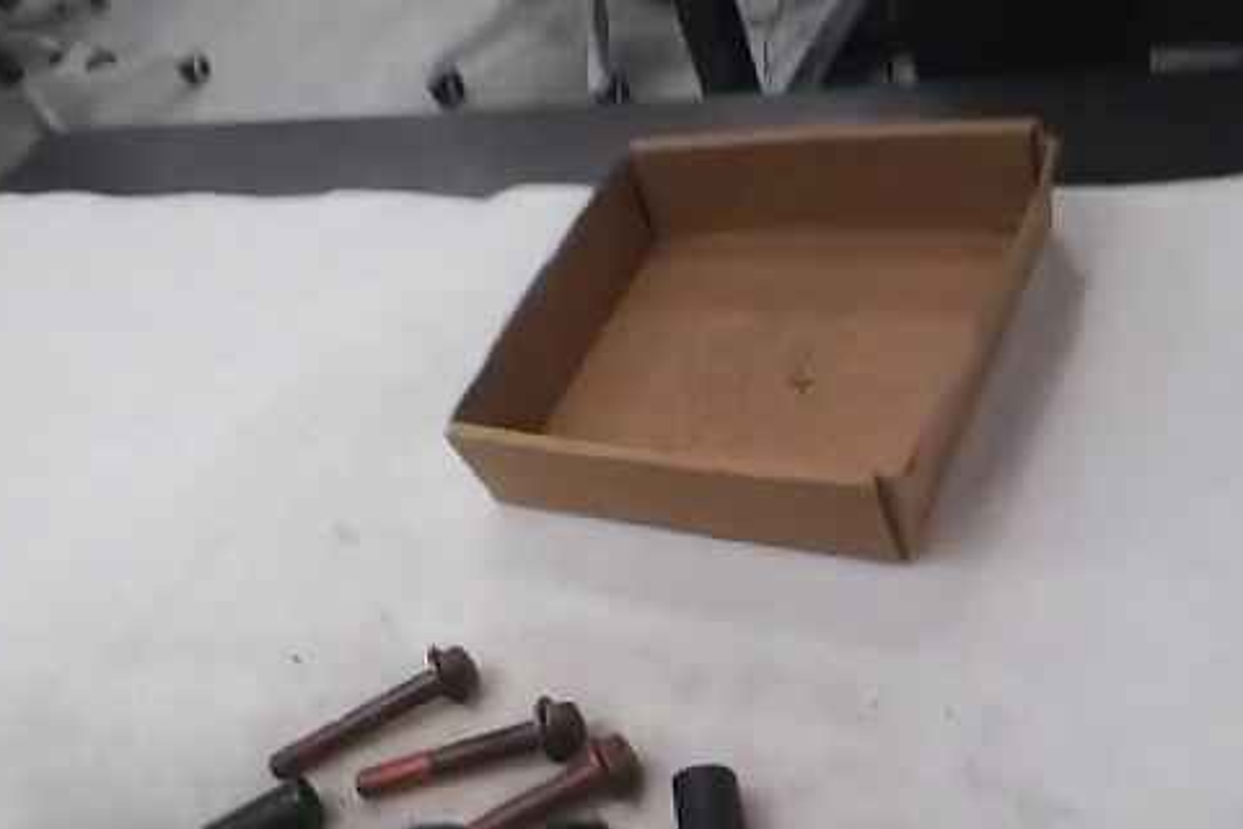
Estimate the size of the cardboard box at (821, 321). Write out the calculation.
Physical size ~ 16.5 cm
Edges: (538, 282), (995, 346)
Apparent size = sqrt((995 - 538)**2 + (346 - 282)**2) = 461 px
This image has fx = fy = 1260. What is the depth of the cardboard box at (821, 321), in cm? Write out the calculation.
Distance = focal length * physical size / apparent size = 1260 * 16.5 / 461 = 45.1 cm
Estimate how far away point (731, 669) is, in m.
0.373
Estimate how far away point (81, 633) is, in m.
0.501
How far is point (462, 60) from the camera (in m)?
2.189
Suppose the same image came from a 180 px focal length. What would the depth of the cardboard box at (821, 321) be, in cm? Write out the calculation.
Distance = focal length * physical size / apparent size = 180 * 16.5 / 461 = 6.4 cm
